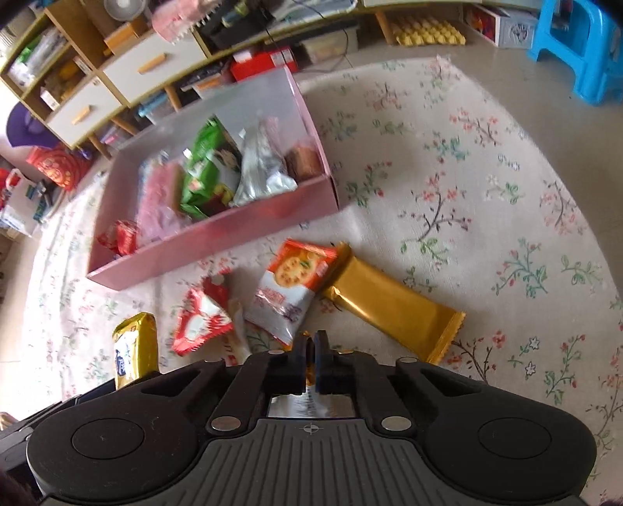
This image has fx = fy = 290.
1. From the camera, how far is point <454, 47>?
74.6 cm
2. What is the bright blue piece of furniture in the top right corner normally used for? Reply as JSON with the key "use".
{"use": "sitting on"}
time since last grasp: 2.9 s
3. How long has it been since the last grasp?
It has been 2.9 seconds since the last grasp.
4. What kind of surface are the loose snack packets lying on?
They are lying on a pale cloth with a floral pattern.
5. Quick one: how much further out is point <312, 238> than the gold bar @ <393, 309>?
4.8 cm
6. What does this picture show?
A black gripper is positioned near several wrapped snack packets and an open pink box of more packets on a floral cloth.
